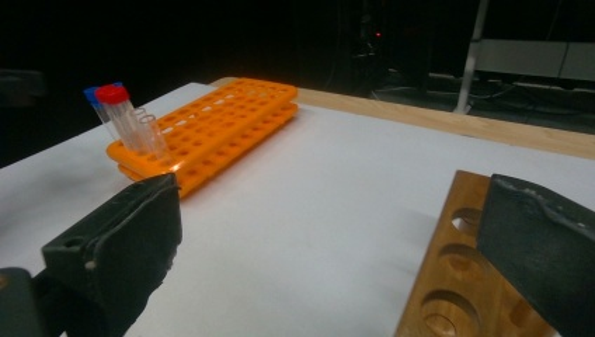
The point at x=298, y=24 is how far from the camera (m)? The camera is 1.58m from the point at x=298, y=24.
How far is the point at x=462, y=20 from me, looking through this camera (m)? Somewhere near 1.74m.
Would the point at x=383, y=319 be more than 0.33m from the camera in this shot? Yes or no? No.
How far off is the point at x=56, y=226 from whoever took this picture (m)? It's roughly 0.33m from the lens.
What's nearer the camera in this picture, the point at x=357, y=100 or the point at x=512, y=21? The point at x=357, y=100 is the nearer one.
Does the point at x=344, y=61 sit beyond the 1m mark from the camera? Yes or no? Yes.
